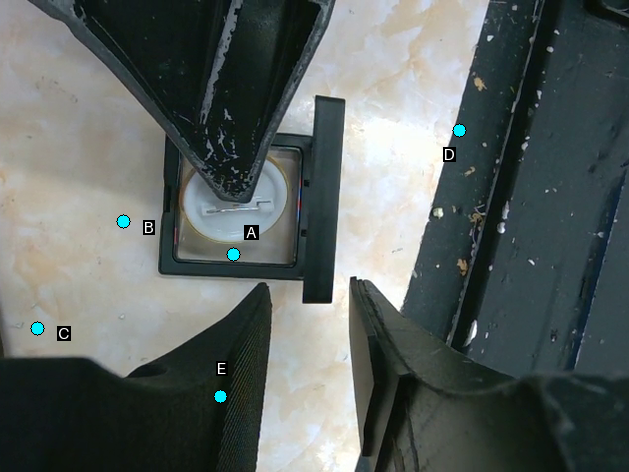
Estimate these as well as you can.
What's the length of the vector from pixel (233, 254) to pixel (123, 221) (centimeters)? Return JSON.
{"answer_cm": 5.4}

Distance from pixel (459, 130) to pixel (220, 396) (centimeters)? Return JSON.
{"answer_cm": 20.8}

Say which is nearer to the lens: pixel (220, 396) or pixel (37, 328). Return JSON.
{"answer": "pixel (220, 396)"}

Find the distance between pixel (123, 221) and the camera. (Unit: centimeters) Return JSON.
{"answer_cm": 20.1}

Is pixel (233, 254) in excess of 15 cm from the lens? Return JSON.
{"answer": true}

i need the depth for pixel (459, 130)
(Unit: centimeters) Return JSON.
{"answer_cm": 23.0}

